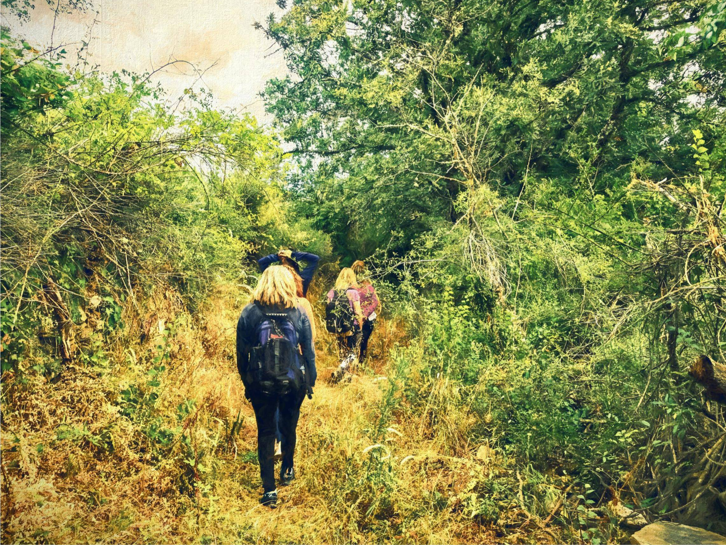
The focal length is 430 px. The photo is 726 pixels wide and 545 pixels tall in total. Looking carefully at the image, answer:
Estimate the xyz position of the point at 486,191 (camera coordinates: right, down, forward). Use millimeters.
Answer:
(1635, -1063, 5734)

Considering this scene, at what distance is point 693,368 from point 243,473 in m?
3.77

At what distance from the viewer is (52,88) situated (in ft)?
12.8

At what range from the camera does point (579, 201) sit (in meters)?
6.99

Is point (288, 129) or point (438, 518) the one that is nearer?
point (438, 518)

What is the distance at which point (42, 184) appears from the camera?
3.98 meters

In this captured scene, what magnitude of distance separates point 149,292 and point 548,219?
5565 millimetres

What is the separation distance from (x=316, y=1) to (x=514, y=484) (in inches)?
384

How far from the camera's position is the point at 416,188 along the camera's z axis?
27.5 feet

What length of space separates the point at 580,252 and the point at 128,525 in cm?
584

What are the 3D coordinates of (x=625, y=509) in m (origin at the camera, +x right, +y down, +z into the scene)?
(2.18, 1.97, 3.61)

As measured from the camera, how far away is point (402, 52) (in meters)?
7.56

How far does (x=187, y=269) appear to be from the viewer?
605 centimetres

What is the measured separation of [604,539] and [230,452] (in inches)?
127

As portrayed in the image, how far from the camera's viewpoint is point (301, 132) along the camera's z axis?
11.4 m

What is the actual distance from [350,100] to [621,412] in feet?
25.5

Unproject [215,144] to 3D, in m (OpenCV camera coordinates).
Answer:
(-1.51, -1.31, 4.44)

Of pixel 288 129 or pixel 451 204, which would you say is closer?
pixel 451 204

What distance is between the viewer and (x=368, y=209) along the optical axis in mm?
9016

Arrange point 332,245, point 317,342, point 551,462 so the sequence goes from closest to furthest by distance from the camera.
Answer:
point 551,462 < point 317,342 < point 332,245

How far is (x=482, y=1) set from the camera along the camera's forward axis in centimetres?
812

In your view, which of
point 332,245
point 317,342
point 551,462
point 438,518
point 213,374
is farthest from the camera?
point 332,245

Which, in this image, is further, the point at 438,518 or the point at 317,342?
the point at 317,342
